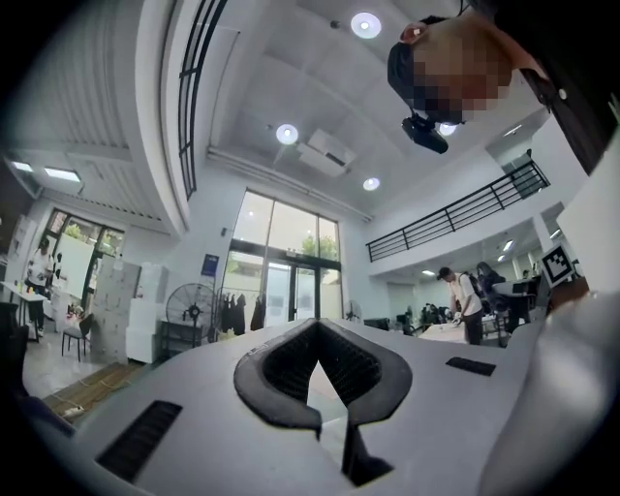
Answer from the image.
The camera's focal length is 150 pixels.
What's the depth to the point at (232, 168) in feet? No need to be exact.
=> 11 ft
Is the gap between the camera and the point at (413, 259) smaller than 6 ft?
=> No
is the camera less than 7 ft away from the point at (253, 201)
=> No
What is the true 3D distance from the point at (413, 259) to the point at (246, 314) in feet? No need to be exact.
=> 16 ft
Are the camera and the point at (191, 222) less than 6.3 ft apart?
=> No
Depth to the point at (246, 314), please. (Unit: feet) No need to be exact.
=> 9 ft
Tell me the distance from the camera to the point at (304, 288). (Unit: feet) No need to be exact.
=> 13 ft
Please tell me the depth of the point at (448, 201) as seen from the camera. (Unit: feet) No need to be exact.
=> 11 ft
